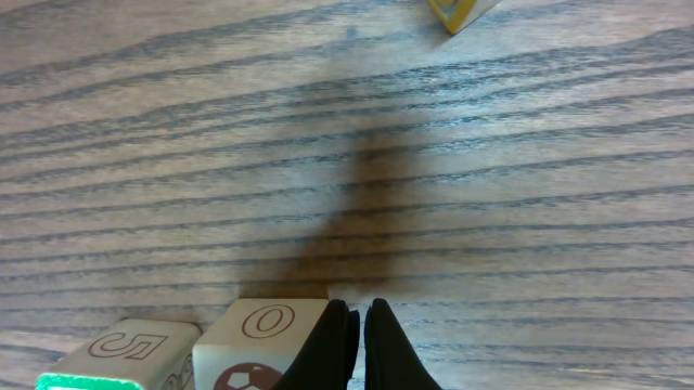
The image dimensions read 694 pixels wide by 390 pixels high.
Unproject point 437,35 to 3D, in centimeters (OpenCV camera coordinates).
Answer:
(2.5, -4.5, 9.9)

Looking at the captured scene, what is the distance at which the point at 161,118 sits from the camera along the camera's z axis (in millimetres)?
109

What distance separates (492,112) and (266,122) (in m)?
0.067

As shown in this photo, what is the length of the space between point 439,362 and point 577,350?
4.2 cm

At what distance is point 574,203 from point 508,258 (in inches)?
0.97

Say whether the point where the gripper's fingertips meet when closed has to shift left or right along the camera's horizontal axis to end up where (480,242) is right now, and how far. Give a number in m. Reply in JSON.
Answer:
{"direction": "right", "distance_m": 0.041}

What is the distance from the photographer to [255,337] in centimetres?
9.4

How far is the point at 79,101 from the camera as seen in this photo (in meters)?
0.111

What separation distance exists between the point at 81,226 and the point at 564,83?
15.7 cm

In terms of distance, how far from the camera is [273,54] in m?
0.104

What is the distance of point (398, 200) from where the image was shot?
4.19 inches

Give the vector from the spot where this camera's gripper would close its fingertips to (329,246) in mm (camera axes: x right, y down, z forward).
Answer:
(-5, -18, 15)

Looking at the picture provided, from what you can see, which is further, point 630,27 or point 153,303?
point 153,303

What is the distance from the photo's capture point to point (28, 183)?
0.116m

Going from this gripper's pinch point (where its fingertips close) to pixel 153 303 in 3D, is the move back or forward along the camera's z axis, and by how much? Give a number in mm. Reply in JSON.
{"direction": "forward", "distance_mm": 23}

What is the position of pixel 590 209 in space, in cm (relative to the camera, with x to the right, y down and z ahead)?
(7.1, 0.4, 10.2)

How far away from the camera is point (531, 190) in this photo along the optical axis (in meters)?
0.103

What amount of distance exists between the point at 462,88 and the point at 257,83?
2.37 inches

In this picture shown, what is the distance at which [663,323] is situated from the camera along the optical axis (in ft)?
0.342

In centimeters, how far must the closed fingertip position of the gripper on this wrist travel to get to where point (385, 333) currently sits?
2.4

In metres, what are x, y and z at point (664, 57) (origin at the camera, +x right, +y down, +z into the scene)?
(0.086, -0.038, 0.095)

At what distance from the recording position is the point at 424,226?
10.7 cm

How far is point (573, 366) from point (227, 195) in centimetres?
12.1
